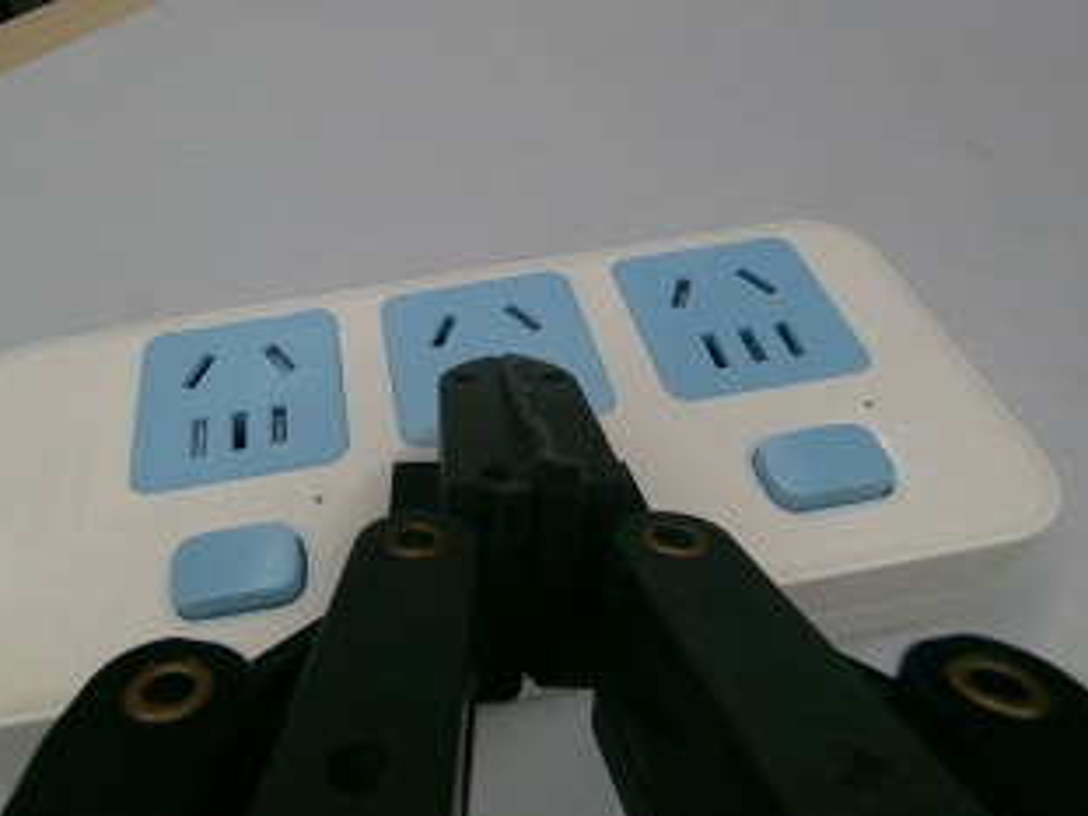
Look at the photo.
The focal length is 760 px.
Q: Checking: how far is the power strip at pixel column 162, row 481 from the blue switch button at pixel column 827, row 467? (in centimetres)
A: 10 cm
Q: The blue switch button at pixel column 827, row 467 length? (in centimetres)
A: 2 cm
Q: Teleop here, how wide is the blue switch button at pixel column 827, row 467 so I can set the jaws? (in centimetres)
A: 1 cm
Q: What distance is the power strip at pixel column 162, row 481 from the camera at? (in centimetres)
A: 12 cm
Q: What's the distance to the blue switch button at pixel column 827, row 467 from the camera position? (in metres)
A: 0.11 m
